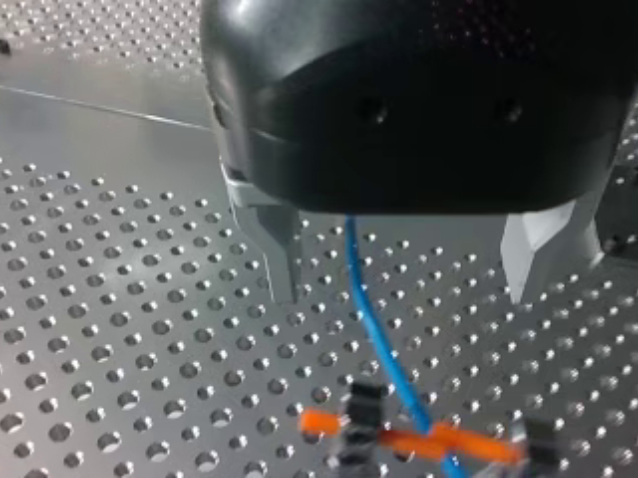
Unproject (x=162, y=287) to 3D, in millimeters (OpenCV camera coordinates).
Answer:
(-78, 25, 310)

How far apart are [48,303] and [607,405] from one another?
272 millimetres

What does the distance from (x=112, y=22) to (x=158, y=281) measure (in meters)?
0.274

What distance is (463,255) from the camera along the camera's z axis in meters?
0.349

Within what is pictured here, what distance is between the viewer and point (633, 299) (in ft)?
1.104

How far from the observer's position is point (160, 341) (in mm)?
287

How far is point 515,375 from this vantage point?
11.48 inches

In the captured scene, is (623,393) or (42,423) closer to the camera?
(42,423)

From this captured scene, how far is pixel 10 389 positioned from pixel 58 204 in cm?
11.7

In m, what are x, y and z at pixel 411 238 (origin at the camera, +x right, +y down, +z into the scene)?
(0.055, -0.001, 0.356)

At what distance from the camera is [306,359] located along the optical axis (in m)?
0.287

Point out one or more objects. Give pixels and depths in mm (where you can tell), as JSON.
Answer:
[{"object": "orange-tabbed fork clip", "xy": [399, 441], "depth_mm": 89}, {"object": "blue cable", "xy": [375, 329]}]

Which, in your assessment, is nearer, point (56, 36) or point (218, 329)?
point (218, 329)

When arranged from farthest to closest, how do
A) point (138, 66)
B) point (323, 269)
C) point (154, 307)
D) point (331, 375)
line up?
1. point (138, 66)
2. point (323, 269)
3. point (154, 307)
4. point (331, 375)

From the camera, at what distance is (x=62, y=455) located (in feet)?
0.805

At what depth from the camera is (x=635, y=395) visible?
11.40 inches

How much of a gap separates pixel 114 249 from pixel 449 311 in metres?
0.180

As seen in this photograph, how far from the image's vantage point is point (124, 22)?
49.6cm
